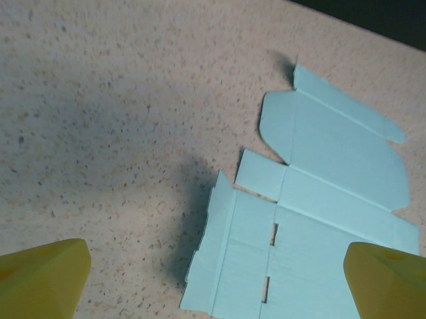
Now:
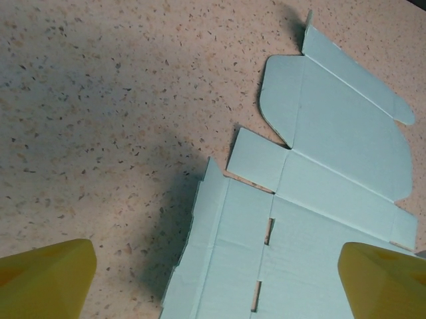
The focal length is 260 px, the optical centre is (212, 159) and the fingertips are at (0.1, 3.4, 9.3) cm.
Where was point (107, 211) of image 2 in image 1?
[142, 214]
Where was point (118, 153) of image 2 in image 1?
[150, 170]
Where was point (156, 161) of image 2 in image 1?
[178, 176]
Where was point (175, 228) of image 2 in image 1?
[195, 229]
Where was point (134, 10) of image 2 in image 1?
[159, 66]
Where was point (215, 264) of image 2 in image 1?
[228, 259]
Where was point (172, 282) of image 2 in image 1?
[193, 263]
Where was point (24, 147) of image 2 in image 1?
[84, 167]
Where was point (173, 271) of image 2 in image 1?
[194, 254]
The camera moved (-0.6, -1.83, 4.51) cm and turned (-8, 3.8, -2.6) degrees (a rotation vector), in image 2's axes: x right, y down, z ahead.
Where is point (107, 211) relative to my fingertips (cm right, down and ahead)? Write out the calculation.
Same point in image 1: (142, 214)
Lens distortion: small
Corrected for the turn = (142, 214) rotated by (8, -3.8, 2.6) degrees = (123, 174)
Disparity in y = 174 - 211 = -37 px
Pixels from centre = 174 - 159 = 15 px
Depth = (focal length × move down - pixels from centre × move ahead) / disparity = (260 × (-1.83) - 15 × 4.51) / (-37) = (-475.8 - 67.65) / (-37) = -543.45 / (-37) = 14.7 cm
Right of the camera = (x - centre x) × depth / focal length = (107 - 212) × 14.7 / 260 = -5.9 cm
Down from the camera = (y - centre y) × depth / focal length = (211 - 159) × 14.7 / 260 = 2.9 cm
From the fingertips = (right, down, depth) - fingertips = (-5.9, 2.9, 14.7) - (0.1, 3.4, 9.3) = (-6.0, -0.5, 5.4) cm
If I closed now, would that point be between the fingertips? no
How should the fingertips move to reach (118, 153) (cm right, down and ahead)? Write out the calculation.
Same point in image 1: (150, 170)
Lens distortion: small
Corrected for the turn = (150, 170) rotated by (8, -3.8, 2.6) degrees = (131, 130)
Disparity in y = 130 - 153 = -23 px
Pixels from centre = 130 - 159 = -29 px
Depth = (focal length × move down - pixels from centre × move ahead) / disparity = (260 × (-1.83) - (-29) × 4.51) / (-23) = (-475.8 - (-130.79)) / (-23) = -345.01 / (-23) = 15.0 cm
Right of the camera = (x - centre x) × depth / focal length = (118 - 212) × 15.0 / 260 = -5.4 cm
Down from the camera = (y - centre y) × depth / focal length = (153 - 159) × 15.0 / 260 = -0.3 cm
From the fingertips = (right, down, depth) - fingertips = (-5.4, -0.3, 15.0) - (0.1, 3.4, 9.3) = (-5.5, -3.7, 5.7) cm
If I closed now, would that point be between the fingertips? no
